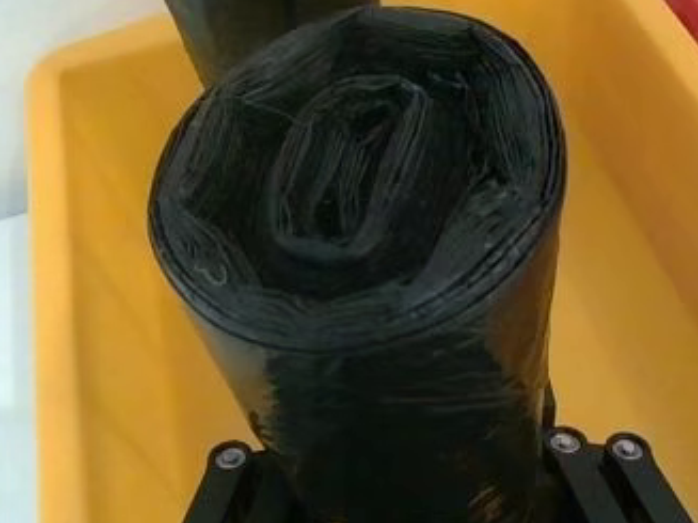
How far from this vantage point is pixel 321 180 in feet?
0.304

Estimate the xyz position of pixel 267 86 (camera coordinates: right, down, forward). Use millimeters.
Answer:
(-10, -21, 102)

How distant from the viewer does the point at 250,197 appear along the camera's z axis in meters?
0.094

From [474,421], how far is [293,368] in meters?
0.026

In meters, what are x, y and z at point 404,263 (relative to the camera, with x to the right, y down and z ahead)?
(0.006, 0.000, 0.086)

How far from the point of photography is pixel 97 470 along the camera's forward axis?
177 millimetres

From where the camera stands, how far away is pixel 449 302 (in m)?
0.082

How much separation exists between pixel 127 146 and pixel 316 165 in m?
0.189

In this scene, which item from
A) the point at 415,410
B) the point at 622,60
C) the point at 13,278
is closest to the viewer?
the point at 415,410

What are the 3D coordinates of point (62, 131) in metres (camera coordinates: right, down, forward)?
(-0.078, -0.035, 0.234)

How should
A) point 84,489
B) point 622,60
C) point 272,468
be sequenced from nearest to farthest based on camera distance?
1. point 272,468
2. point 84,489
3. point 622,60

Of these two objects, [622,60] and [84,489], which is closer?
[84,489]

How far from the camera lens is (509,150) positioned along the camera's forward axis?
3.56 inches

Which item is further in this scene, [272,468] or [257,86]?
[272,468]

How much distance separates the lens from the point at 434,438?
0.099m

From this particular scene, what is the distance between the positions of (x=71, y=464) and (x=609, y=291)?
0.537 ft

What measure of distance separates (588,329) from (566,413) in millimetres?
29

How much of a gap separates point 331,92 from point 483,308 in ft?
0.111

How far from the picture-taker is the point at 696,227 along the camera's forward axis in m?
0.224

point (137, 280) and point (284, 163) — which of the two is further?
point (137, 280)

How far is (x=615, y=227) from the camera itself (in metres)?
0.270

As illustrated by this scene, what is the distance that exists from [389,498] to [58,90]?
6.94 inches

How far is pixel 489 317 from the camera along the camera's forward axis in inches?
3.35
